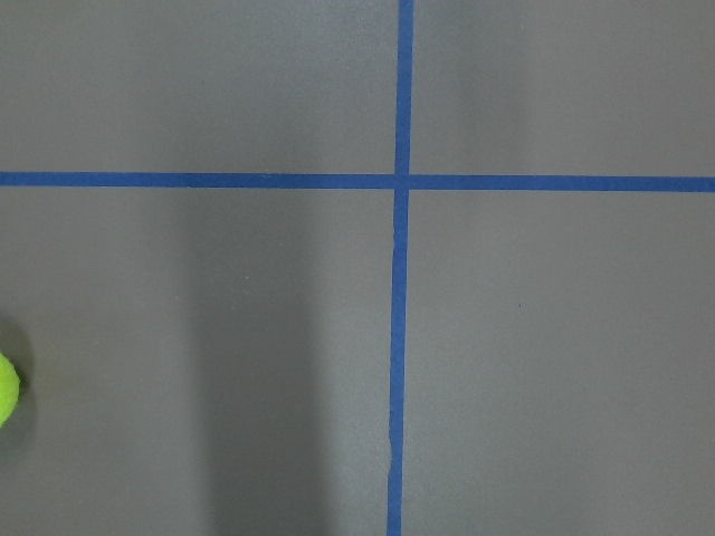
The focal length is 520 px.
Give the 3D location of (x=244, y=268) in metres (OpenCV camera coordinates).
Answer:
(-0.081, 0.002, 0.366)

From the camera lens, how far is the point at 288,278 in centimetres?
36.5

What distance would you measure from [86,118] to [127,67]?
4.7 cm

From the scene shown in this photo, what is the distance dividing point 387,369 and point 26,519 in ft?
0.968

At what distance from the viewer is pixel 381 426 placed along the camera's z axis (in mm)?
370

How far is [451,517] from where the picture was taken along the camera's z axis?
1.221 ft

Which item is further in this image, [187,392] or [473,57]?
[187,392]

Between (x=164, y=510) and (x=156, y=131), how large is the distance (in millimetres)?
277

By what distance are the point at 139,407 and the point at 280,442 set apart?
0.351ft

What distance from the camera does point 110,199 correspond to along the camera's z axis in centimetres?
36.6

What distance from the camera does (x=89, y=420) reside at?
378 mm

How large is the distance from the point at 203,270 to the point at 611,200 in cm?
28.8

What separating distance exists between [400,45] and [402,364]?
221mm

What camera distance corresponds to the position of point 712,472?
0.364 metres

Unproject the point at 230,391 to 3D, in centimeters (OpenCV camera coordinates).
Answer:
(-9.2, 9.1, 37.3)

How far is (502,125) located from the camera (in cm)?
35.2

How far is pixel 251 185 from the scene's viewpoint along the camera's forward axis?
362 millimetres

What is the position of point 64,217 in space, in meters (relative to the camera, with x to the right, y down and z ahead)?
(-0.210, -0.035, 0.368)

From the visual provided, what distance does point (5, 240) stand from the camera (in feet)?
1.217
